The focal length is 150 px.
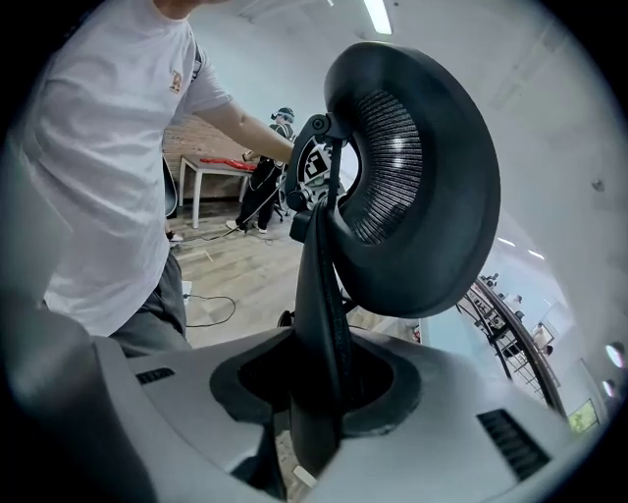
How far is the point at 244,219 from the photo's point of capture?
2323 millimetres

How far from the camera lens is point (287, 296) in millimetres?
1689

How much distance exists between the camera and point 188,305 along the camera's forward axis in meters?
1.056

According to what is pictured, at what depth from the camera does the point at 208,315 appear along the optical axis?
1.083 m

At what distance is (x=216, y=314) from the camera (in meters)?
1.130

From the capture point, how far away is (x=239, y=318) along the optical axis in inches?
47.75
